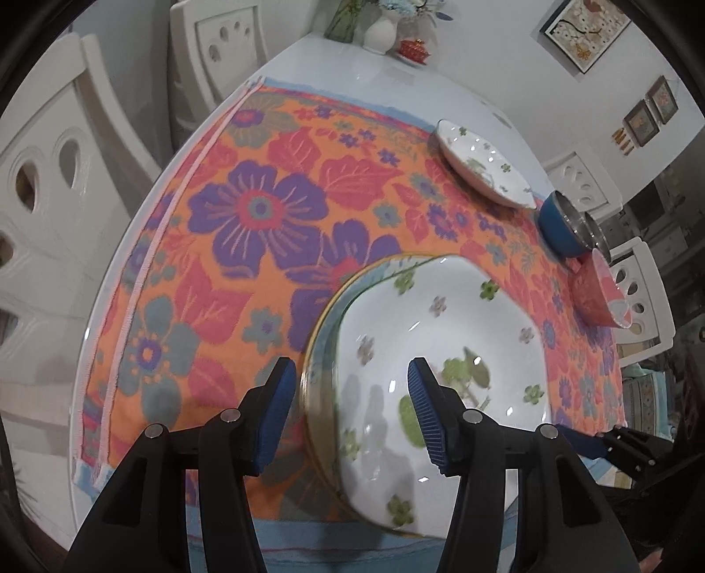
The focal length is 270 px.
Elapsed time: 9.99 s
Give me the depth of the round gold-rimmed plate @ column 315, row 366. Reply in plain English. Maybe 13.1 cm.
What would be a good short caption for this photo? Gripper above a floral dining table
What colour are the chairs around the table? The chairs are white.
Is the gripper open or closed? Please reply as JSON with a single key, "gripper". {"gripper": "open"}
Next: the table @ column 397, row 84 or pixel column 506, row 128, which is closer to the camera? Reply in plain English. The table @ column 397, row 84 is closer.
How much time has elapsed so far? The elapsed time is 9.99 s.
